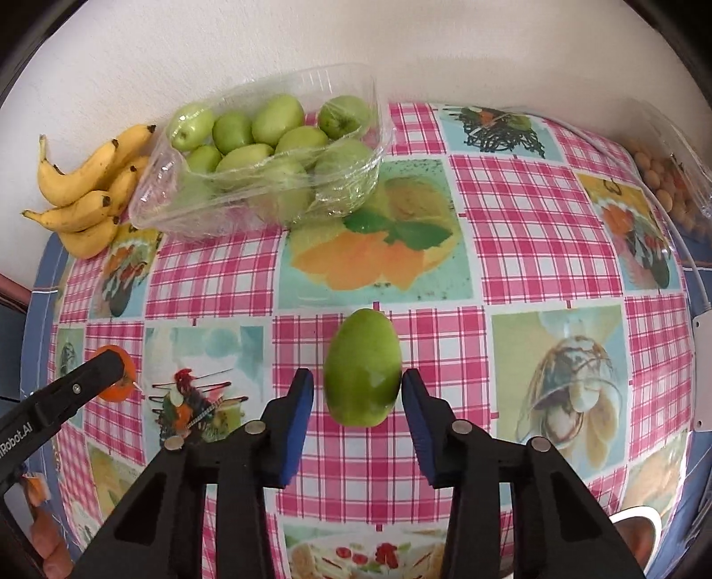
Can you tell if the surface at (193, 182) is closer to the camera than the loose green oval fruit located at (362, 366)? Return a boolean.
false
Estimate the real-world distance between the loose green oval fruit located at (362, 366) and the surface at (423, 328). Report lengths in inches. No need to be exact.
2 inches
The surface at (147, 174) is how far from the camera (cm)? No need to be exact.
15 centimetres
